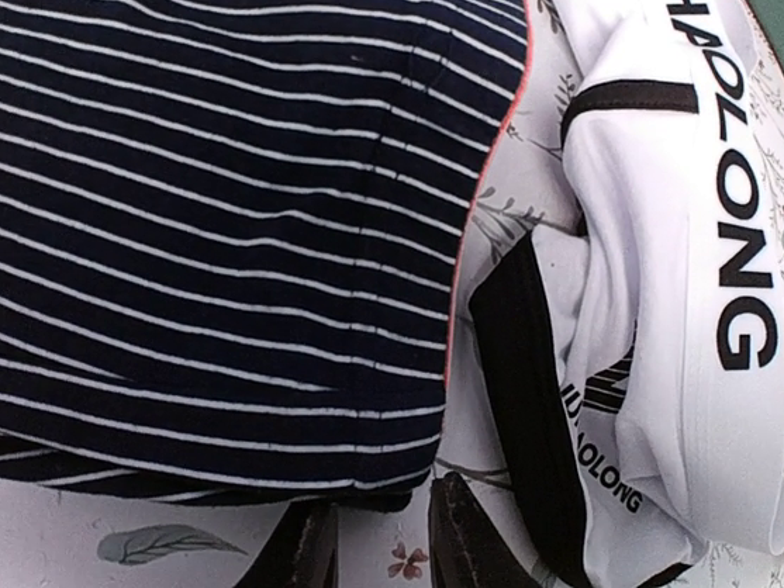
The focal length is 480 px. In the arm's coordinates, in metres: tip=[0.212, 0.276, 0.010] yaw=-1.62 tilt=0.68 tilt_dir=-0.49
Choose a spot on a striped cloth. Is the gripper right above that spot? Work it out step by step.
Striped cloth: at (210, 130)
Spot straight below the gripper: (383, 492)
Gap right in the image ≈ -0.037 m
Gap up in the image ≈ 0.076 m
Image right, in the arm's axes = (cos(yaw), sin(yaw)) = (cos(-1.62), sin(-1.62)) = (-0.049, -0.999)
Image up, in the arm's axes = (-sin(yaw), cos(yaw)) = (0.999, -0.049)
Move = gap right * image right + gap up * image up = -0.037 * (-0.049, -0.999) + 0.076 * (0.999, -0.049) = (0.078, 0.033) m
New position = tip + move = (0.212, 0.276) + (0.078, 0.033) = (0.290, 0.309) m
Length of the move = sqrt(0.078^2 + 0.033^2) = 0.085 m
Lined up (within 0.02 m)? 0.085 >= 0.02, so no
